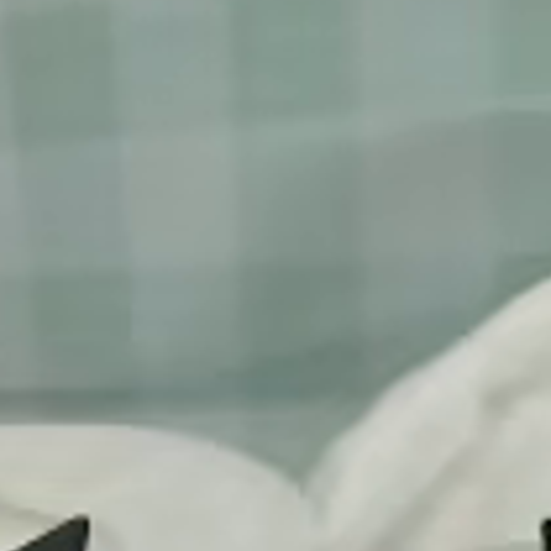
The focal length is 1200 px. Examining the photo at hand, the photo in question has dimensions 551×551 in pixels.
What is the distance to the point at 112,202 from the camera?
37.8 cm

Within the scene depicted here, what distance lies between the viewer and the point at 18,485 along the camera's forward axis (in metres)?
0.396

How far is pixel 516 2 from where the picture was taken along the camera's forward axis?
1.023 ft

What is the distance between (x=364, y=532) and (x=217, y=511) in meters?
0.047

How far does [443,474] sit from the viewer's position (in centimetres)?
33.7

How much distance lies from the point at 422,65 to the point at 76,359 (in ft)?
0.495

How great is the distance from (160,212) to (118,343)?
0.152 feet

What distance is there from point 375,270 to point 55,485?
0.131 meters

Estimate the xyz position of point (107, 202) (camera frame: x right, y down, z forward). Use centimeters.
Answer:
(-5.3, -2.3, 37.9)

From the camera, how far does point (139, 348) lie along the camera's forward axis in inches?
15.05

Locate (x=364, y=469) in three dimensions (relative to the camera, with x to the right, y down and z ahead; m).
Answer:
(0.026, 0.056, 0.345)

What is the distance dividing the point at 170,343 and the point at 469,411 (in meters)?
0.099

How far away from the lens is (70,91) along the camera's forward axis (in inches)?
14.90

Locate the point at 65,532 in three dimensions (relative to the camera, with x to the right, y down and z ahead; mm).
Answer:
(-33, 40, 186)

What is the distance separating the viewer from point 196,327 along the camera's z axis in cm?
37.1

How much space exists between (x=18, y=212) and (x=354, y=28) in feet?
0.431

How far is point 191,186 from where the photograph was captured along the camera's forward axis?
0.365 meters

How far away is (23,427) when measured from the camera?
1.311ft
